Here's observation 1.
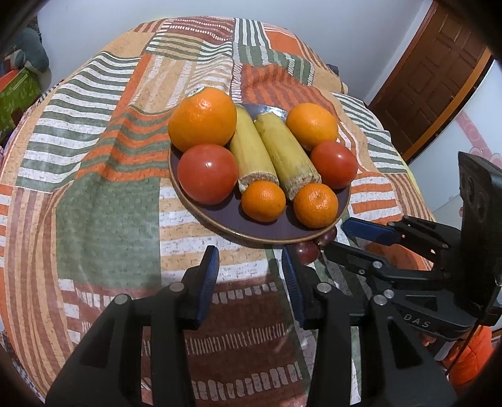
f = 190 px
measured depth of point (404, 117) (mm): 1338
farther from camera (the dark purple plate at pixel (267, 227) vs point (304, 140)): point (304, 140)
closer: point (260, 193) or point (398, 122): point (260, 193)
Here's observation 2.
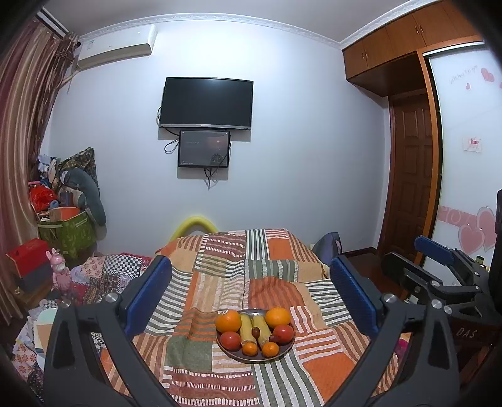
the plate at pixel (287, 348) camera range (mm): 334
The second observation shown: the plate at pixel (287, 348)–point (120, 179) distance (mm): 1616
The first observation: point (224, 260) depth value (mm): 140
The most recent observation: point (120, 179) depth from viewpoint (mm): 1326
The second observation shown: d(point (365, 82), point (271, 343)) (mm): 2315
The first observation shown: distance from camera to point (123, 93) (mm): 215
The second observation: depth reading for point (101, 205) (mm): 1252
